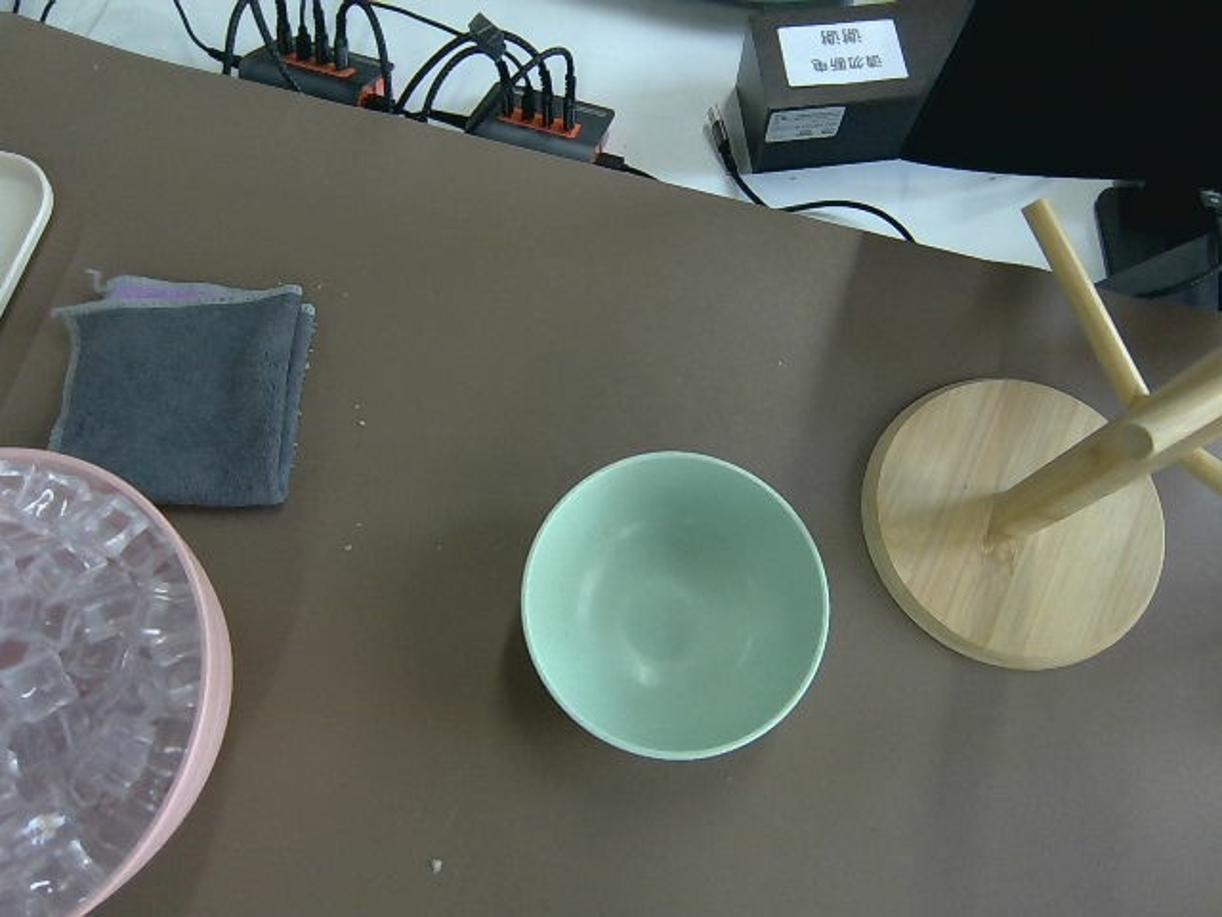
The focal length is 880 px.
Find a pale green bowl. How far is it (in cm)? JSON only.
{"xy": [676, 583], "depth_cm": 43.2}
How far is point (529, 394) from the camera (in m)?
0.478
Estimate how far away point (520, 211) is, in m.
0.513
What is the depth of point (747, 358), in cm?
48.4
